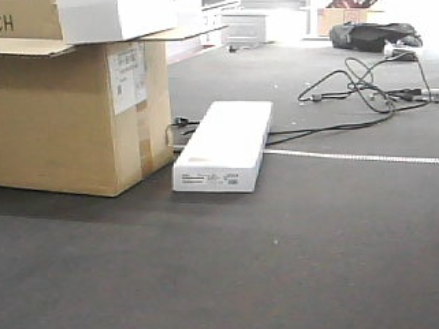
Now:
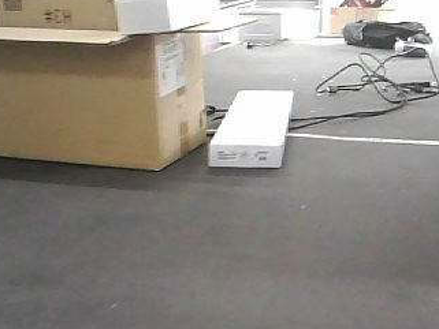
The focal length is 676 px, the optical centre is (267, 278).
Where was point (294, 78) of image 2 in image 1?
[276, 85]
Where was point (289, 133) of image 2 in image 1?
[266, 149]
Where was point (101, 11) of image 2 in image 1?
[47, 17]
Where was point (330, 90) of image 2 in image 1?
[313, 99]
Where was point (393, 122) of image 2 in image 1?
[380, 135]
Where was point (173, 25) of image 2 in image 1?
[124, 33]
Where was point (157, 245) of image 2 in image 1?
[98, 296]
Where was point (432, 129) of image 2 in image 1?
[423, 143]
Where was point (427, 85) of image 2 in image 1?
[417, 92]
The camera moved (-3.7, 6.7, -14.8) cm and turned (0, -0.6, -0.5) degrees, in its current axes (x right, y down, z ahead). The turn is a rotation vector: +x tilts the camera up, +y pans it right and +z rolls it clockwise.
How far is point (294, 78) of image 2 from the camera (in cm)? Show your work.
Match in image 1: (276, 85)
Lens distortion: small
With the camera's turn undone = (276, 85) rotated by (0, 0.6, 0.5) degrees = (285, 85)
Disparity in x = 285 − 294 = -9 px, too small to triangulate
Depth ≈ 235.6 cm
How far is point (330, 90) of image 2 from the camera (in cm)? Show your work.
Match in image 1: (313, 99)
Lens distortion: small
With the camera's turn undone = (313, 99) rotated by (0, 0.6, 0.5) degrees = (322, 99)
Disparity in y = 99 − 90 = 9 px, too small to triangulate
Depth ≈ 207.1 cm
